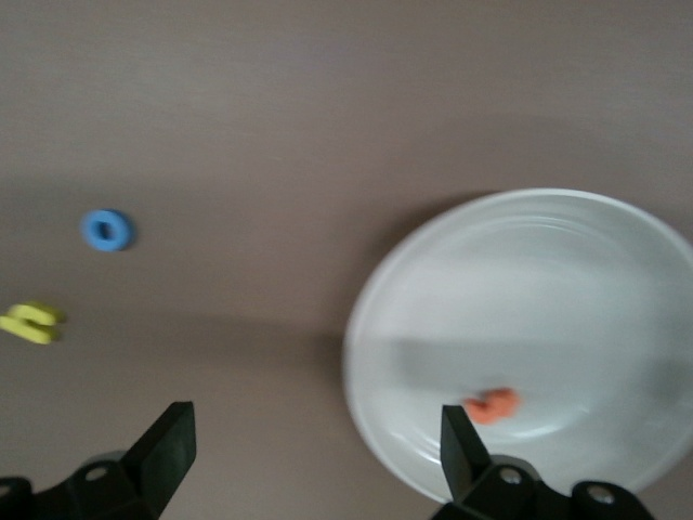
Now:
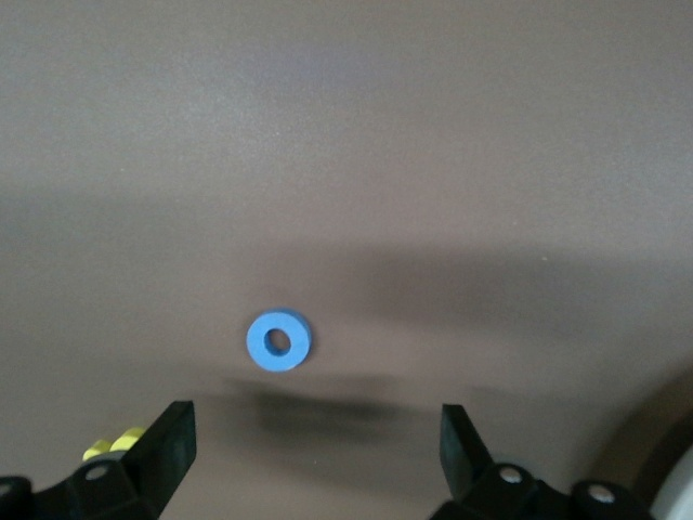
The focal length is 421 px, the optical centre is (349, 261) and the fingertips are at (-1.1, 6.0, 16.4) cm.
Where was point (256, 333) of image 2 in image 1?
[86, 224]
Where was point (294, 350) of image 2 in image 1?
[119, 237]
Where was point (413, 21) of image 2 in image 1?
out of view
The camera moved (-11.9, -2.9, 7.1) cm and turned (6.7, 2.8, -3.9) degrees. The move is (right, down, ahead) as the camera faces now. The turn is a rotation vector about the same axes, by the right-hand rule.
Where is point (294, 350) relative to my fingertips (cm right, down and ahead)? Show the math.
Same point in image 1: (119, 237)
Lens distortion: small
Without the rotation = (119, 237) rotated by (-6.7, -2.8, 3.9) degrees = (93, 270)
Parallax in x = 93 - 294 = -201 px
Pixels from centre = 93 - 349 = -256 px
Depth = (focal length * move right - pixels from centre * move ahead) / parallax = (421 * (-11.9) - (-256) * 7.1) / (-201) = (-5009.9 - (-1817.6)) / (-201) = -3192.3 / (-201) = 15.9 cm
Right of the camera = (x - centre x) * depth / focal length = (294 - 349) * 15.9 / 421 = -2.1 cm
Down from the camera = (y - centre y) * depth / focal length = (350 - 261) * 15.9 / 421 = 3.4 cm
Offset = (right, down, depth) - fingertips = (-2.1, 3.4, 15.9) - (-1.1, 6.0, 16.4) = (-1.0, -2.6, -0.5) cm
If I closed now, would that point be between the fingertips? no
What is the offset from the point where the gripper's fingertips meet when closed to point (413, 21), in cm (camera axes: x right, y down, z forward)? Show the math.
Same point in image 1: out of view, so can't triangulate
Depth ~ 15.4 cm
Right of the camera = (x - centre x) * depth / focal length = (413 - 349) * 15.4 / 421 = 2.3 cm
Down from the camera = (y - centre y) * depth / focal length = (21 - 261) * 15.4 / 421 = -8.8 cm
Offset = (right, down, depth) - fingertips = (2.3, -8.8, 15.4) - (-1.1, 6.0, 16.4) = (3.4, -14.8, -1.0) cm
If I closed now, would that point be between the fingertips? no
